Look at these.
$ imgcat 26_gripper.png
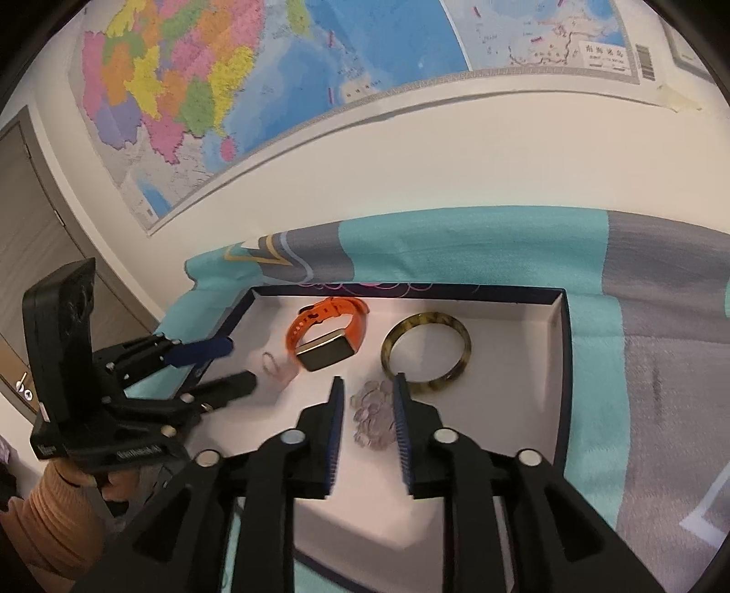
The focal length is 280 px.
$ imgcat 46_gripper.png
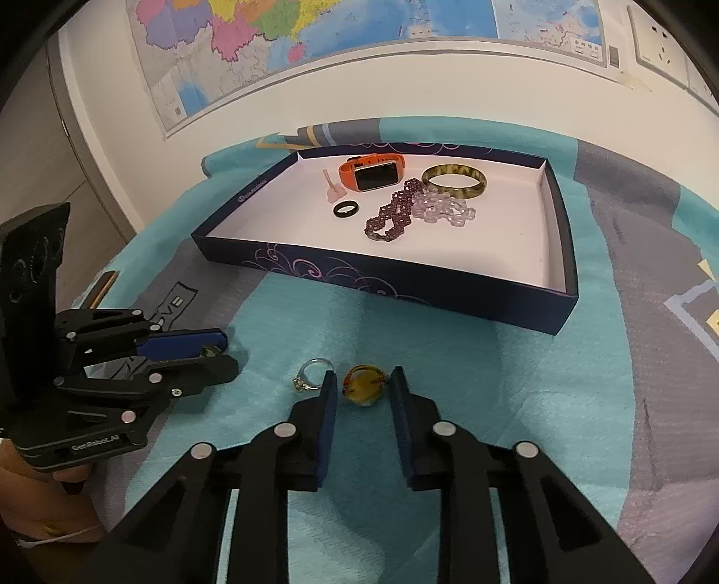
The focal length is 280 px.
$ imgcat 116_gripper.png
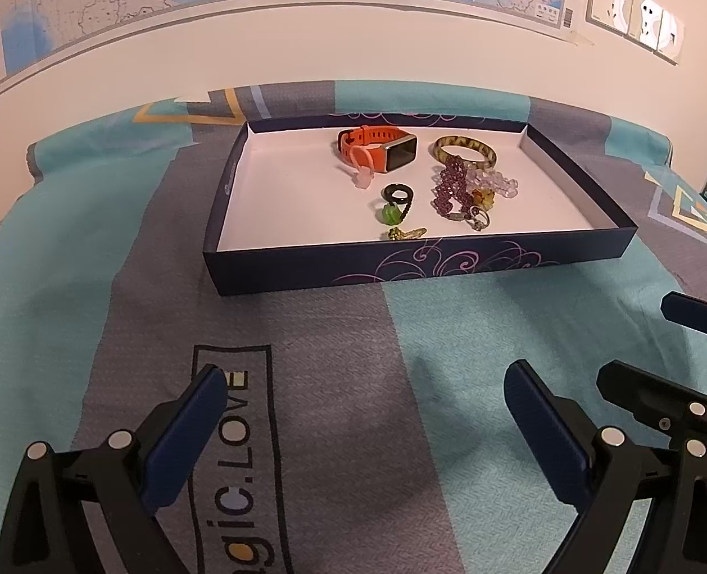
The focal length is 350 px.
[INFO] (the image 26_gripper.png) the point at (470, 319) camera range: 18.6 centimeters
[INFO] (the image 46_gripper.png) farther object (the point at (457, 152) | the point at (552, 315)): The point at (457, 152)
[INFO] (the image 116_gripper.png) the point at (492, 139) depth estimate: 32.1 centimeters
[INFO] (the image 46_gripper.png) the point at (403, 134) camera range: 29.8 centimeters
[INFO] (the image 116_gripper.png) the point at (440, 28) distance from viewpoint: 30.3 centimeters
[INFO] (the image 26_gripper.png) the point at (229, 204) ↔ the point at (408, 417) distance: 38.2 centimeters
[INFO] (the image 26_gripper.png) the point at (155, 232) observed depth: 52.5 centimeters
